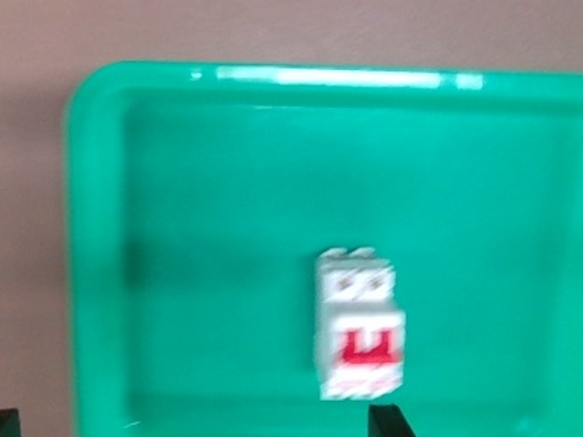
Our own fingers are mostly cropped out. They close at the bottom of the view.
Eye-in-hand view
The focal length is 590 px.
the tray at pixel (x=198, y=215) fingertip range: 205 millimeters
the circuit breaker at pixel (x=359, y=326) fingertip range: 165 millimeters
